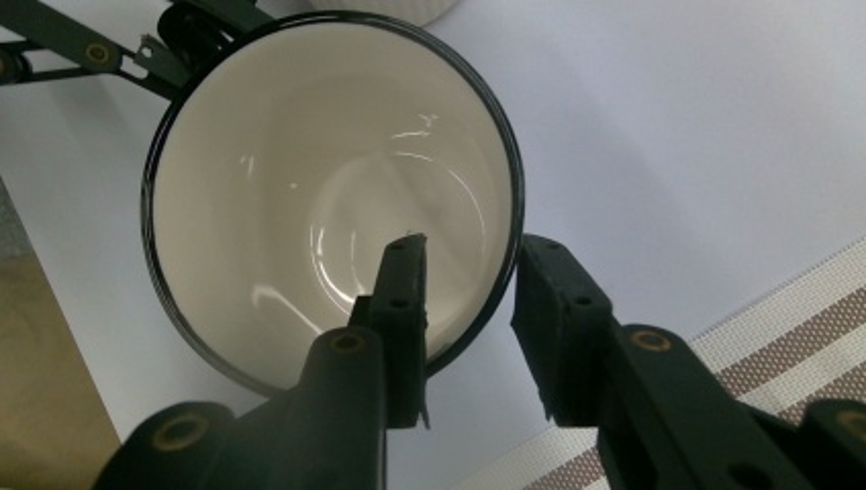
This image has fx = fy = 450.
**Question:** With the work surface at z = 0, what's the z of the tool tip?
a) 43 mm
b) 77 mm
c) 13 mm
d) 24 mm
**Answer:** b) 77 mm

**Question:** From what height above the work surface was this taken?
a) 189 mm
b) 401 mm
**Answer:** a) 189 mm

